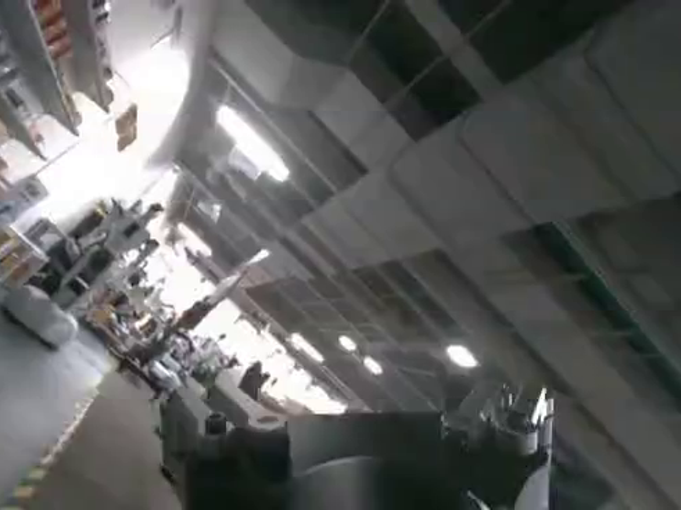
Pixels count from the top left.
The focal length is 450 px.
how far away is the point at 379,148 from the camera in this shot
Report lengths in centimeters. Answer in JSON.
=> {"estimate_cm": 550.8}
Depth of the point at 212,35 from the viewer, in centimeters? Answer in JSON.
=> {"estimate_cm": 539.4}
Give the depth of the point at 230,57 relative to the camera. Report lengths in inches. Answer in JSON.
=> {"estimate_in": 217.7}
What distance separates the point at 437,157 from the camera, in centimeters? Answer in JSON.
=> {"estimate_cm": 424.9}
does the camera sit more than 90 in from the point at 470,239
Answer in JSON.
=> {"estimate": true}
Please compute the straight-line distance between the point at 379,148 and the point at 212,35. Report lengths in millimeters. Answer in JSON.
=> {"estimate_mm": 2418}
